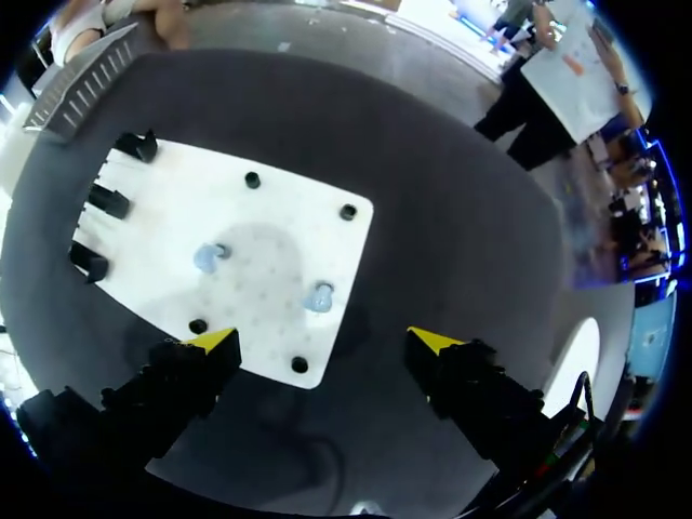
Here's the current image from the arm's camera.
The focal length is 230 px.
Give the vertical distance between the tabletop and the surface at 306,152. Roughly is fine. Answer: Around 0 centimetres
